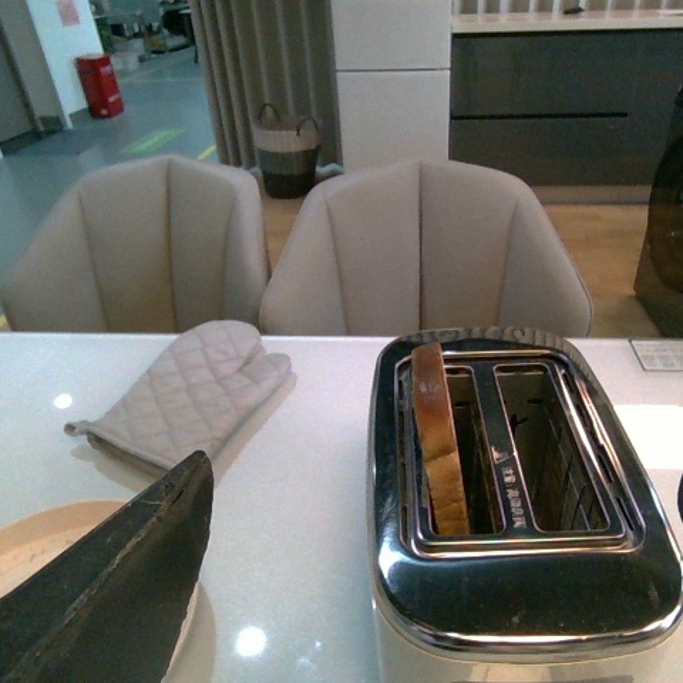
<question>from the fingertips, is the bread at <438, 433> under 40 cm away
Yes or no?</question>
<answer>yes</answer>
<question>Tell me how to nudge the arm so it's aiming right at the toaster at <527, 571>. (Unit: cm) Use signs: + is right and up.</question>
<answer>5.1, -15.0</answer>
<question>How far in front of the end effector tip, along its axis, is the toaster at <527, 571> in cm?</question>
<answer>9.8</answer>
